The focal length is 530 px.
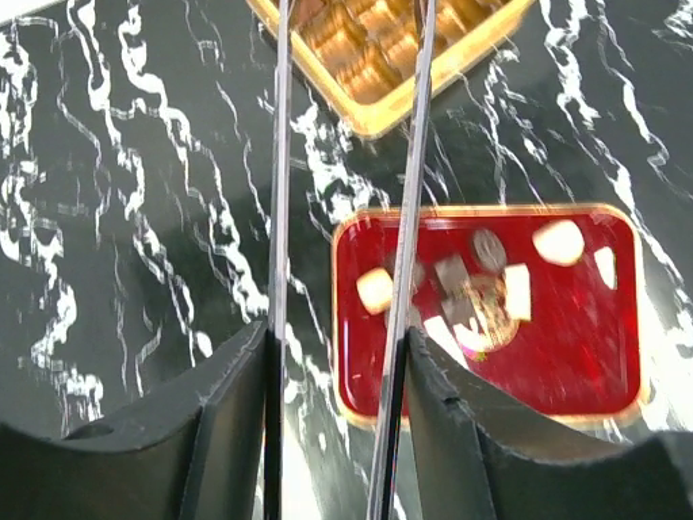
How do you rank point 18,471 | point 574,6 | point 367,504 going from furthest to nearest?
point 574,6 > point 367,504 > point 18,471

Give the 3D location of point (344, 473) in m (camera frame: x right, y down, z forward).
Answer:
(-0.002, 0.172, 0.423)

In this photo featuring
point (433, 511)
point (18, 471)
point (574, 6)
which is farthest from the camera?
point (574, 6)

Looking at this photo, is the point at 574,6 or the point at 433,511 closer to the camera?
the point at 433,511

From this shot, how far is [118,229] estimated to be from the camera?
44.9 cm

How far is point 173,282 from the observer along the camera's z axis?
0.443 meters

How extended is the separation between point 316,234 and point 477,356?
165 millimetres

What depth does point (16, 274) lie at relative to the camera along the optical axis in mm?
449

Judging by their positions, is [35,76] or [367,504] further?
[35,76]

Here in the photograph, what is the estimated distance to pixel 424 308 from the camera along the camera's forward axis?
0.427 m

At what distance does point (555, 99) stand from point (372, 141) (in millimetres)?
158

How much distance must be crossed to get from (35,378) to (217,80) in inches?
11.69

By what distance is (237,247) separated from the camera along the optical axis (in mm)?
443

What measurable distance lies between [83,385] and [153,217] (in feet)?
0.501

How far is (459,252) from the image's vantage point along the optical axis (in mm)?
429

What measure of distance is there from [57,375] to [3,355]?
51mm

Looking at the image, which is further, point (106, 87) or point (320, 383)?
point (106, 87)

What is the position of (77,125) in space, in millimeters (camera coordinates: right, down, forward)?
(-235, -118, 459)

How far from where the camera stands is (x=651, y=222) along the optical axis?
43.1cm

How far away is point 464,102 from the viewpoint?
0.447 meters

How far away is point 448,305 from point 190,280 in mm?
214

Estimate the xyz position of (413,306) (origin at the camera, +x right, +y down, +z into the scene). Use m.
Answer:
(0.054, 0.037, 0.423)

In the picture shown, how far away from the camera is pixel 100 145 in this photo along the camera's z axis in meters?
0.457
